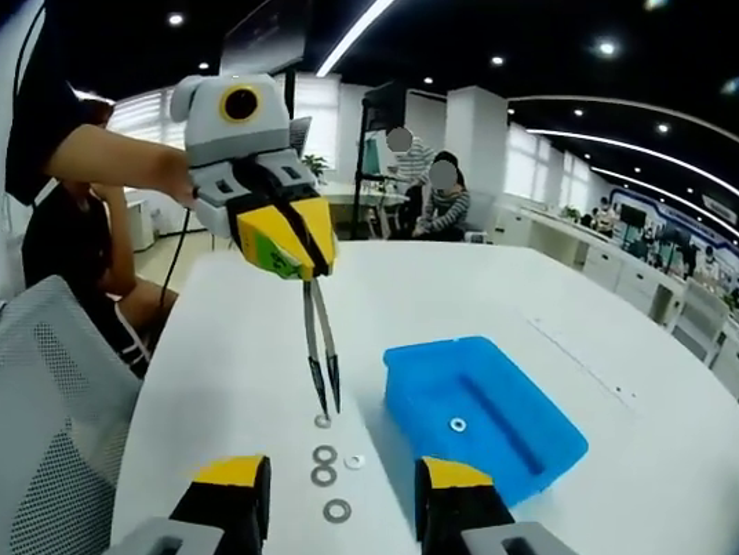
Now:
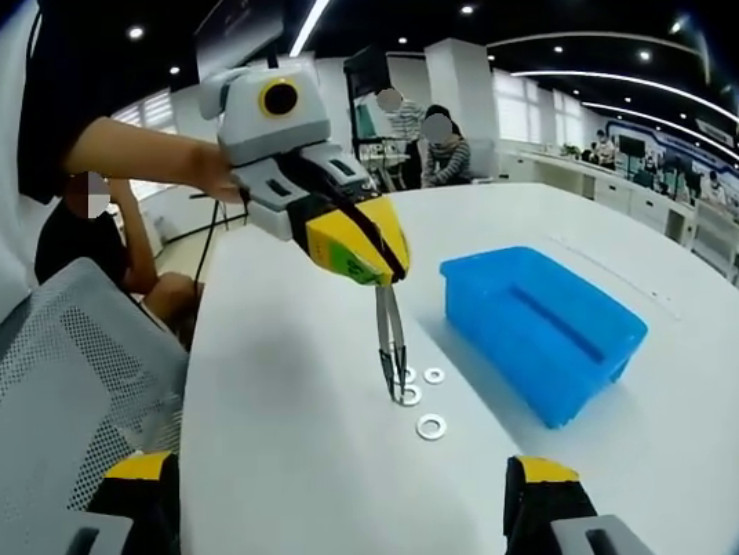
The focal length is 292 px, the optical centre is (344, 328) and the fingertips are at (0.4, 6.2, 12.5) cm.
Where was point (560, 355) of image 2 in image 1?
[492, 460]
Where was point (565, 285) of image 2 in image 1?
[514, 384]
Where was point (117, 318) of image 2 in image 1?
[79, 339]
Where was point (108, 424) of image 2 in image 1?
[62, 437]
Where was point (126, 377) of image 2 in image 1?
[81, 396]
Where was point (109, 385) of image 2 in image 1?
[66, 402]
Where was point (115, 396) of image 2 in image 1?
[70, 413]
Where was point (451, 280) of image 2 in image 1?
[393, 371]
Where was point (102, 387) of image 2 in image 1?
[59, 402]
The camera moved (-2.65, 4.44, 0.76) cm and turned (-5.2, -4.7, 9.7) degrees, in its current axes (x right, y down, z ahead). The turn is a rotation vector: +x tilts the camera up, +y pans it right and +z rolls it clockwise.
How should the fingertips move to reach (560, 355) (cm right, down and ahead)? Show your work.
In image 1: (492, 460)
Lens distortion: too large to triangulate
Depth by eye ~ 19.9 cm
Right of the camera ~ 18.4 cm
Down from the camera ~ 2.3 cm
From the fingertips = (right, down, depth) - fingertips = (18.4, 2.3, 19.9) - (0.4, 6.2, 12.5) = (18.0, -3.9, 7.4) cm
Between the fingers? no
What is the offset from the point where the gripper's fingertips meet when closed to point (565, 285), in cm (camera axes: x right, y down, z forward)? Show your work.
In image 1: (514, 384)
Lens distortion: too large to triangulate
Depth by eye ~ 21.9 cm
Right of the camera ~ 21.2 cm
Down from the camera ~ -4.2 cm
From the fingertips = (right, down, depth) - fingertips = (21.2, -4.2, 21.9) - (0.4, 6.2, 12.5) = (20.8, -10.4, 9.4) cm
Between the fingers? no
